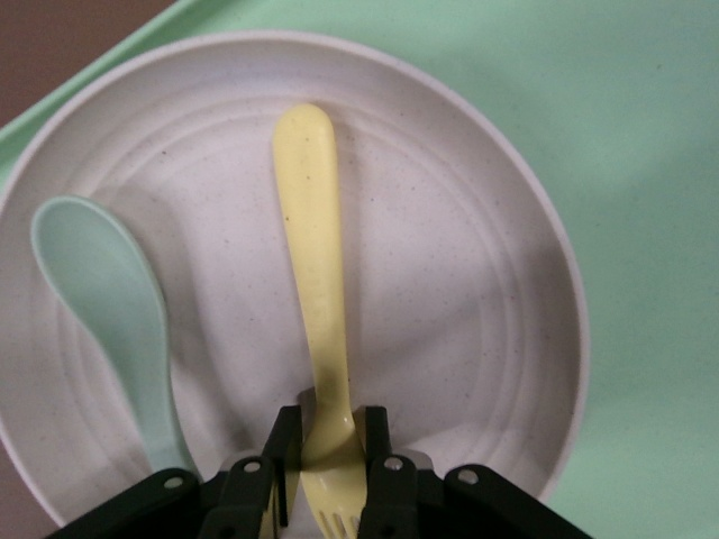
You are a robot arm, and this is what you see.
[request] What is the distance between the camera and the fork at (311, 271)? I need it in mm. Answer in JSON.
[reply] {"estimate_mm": 142}
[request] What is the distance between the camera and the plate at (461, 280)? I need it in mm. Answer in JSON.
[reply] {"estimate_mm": 150}
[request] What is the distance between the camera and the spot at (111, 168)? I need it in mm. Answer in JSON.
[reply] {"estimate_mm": 149}
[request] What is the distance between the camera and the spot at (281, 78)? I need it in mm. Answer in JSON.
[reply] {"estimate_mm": 134}
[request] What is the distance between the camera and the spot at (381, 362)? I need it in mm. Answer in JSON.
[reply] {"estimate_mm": 157}
